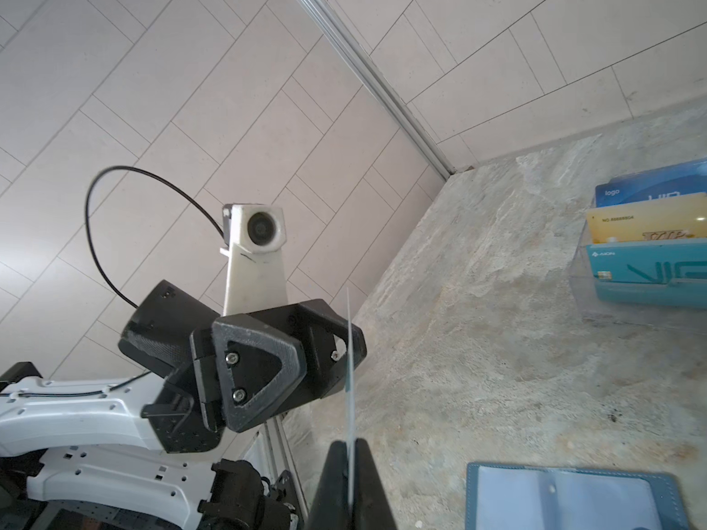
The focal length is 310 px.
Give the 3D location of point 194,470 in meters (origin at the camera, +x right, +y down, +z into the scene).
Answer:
(-0.213, 0.257, 0.389)

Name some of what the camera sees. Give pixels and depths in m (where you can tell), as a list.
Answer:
- card holder [554,502]: 0.249 m
- clear tiered stand [655,311]

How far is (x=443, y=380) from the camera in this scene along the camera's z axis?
16.73 inches

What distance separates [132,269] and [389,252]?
0.597 meters

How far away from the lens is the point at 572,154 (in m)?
0.519

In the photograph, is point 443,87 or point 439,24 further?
point 443,87

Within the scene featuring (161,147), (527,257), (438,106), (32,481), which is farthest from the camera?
(438,106)

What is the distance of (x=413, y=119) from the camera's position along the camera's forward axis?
80.0 centimetres

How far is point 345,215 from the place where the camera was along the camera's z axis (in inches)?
30.86

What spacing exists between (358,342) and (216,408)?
0.355 feet

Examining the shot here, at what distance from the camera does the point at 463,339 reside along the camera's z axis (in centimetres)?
44.3

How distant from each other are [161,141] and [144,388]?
0.528m

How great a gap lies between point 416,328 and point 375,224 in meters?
0.345

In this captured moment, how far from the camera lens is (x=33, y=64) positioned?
55.5 cm

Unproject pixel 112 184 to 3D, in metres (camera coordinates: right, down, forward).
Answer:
(-0.482, -0.149, 0.605)

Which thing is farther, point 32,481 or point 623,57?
point 623,57

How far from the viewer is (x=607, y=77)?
1.573 feet

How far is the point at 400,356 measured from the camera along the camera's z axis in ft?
1.707
